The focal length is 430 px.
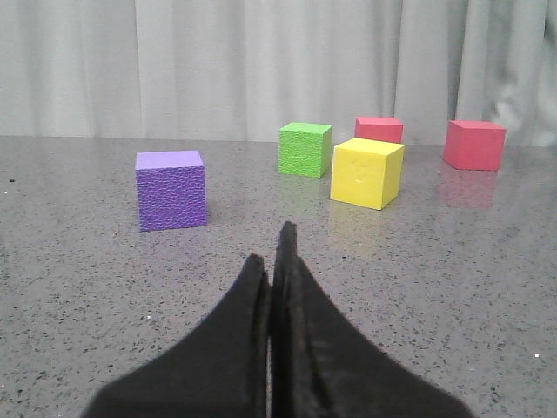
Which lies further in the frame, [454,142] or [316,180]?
[454,142]

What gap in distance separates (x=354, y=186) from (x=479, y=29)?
0.424m

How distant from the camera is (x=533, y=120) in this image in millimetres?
767

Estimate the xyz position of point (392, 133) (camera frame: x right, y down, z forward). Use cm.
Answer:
(16.2, -8.1, 61.5)

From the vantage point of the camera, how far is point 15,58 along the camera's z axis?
718 mm

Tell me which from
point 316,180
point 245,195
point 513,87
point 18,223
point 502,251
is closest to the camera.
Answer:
point 502,251

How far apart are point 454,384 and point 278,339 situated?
17.8 cm

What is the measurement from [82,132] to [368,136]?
0.494 meters

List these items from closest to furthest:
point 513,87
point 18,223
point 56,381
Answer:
point 56,381
point 18,223
point 513,87

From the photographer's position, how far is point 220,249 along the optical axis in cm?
36.5

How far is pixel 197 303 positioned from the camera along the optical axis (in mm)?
291

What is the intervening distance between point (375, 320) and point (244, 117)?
1.746ft

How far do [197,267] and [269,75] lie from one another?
1.546ft

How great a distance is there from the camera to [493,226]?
426 mm

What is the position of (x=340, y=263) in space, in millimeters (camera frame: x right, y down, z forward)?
(50, 60, 348)

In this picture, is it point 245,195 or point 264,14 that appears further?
point 264,14

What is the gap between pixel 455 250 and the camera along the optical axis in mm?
374

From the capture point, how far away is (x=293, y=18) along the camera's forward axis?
0.701 metres

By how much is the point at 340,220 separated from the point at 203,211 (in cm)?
13.7

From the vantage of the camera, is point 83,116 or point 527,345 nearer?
point 527,345

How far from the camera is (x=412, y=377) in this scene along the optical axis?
2.45 inches

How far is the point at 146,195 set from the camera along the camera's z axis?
38.4 centimetres

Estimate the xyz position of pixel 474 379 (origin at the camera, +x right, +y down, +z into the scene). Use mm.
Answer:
(105, 102, 231)
